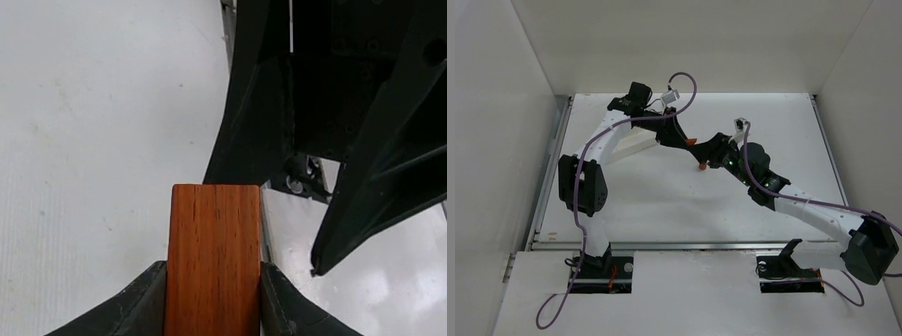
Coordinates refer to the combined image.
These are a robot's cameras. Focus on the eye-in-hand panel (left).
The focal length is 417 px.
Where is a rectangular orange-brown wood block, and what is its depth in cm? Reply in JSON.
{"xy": [214, 230], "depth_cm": 13.3}
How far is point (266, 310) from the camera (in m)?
0.12
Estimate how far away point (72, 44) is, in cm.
47.1
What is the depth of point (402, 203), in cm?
17.0
